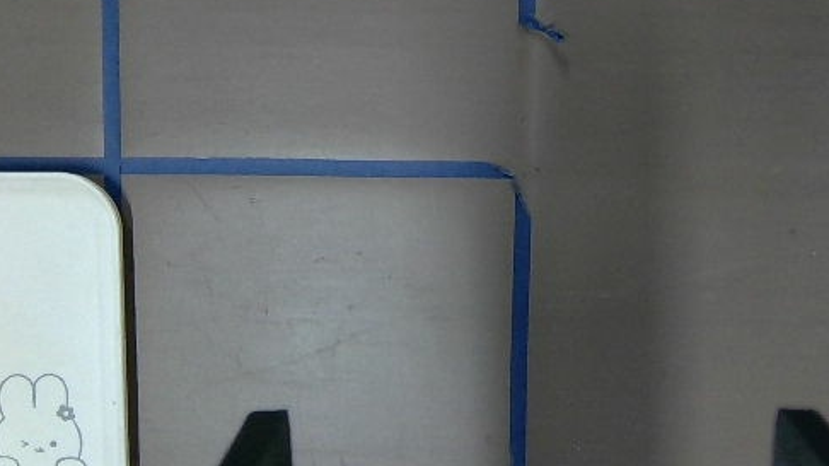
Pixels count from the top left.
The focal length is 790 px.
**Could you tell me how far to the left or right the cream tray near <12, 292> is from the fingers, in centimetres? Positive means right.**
-28.7

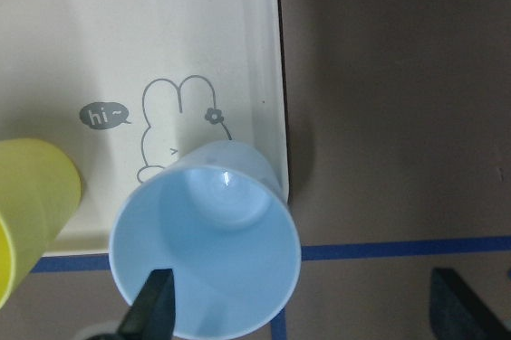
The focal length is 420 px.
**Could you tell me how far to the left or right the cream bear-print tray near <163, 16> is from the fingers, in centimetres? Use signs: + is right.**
-7.2

